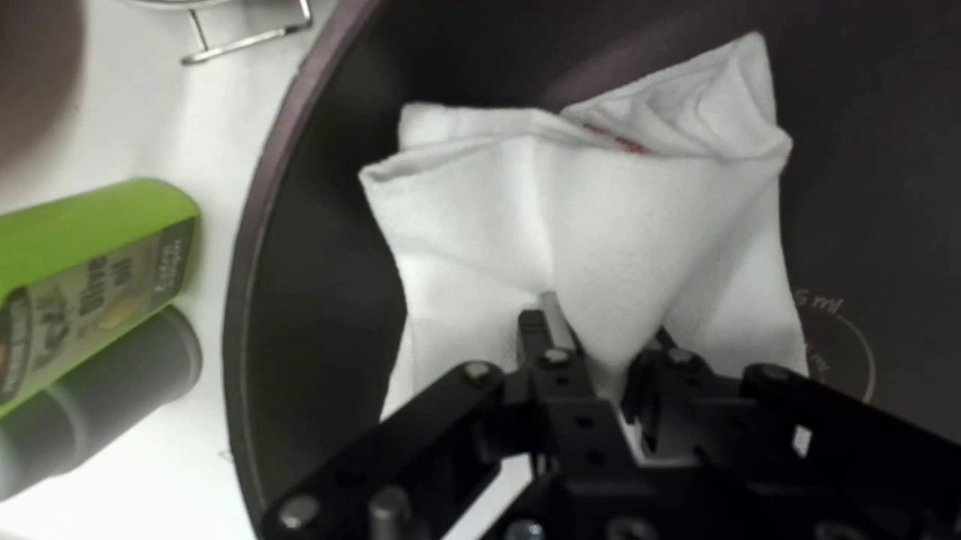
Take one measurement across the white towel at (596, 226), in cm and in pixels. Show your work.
True size ≈ 10.8 cm
Edges: (393, 252), (777, 203)
Size in the image = √((777 - 393)² + (252 - 203)²) = 387 px
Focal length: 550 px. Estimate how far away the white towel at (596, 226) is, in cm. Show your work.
Depth = focal length · true size / size in the image = 550 · 10.8 / 387 = 15.3 cm
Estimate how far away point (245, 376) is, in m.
0.141
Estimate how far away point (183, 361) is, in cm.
20.0
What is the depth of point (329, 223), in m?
0.147
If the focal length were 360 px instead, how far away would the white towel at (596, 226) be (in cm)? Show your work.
Depth = focal length · true size / size in the image = 360 · 10.8 / 387 = 10.0 cm
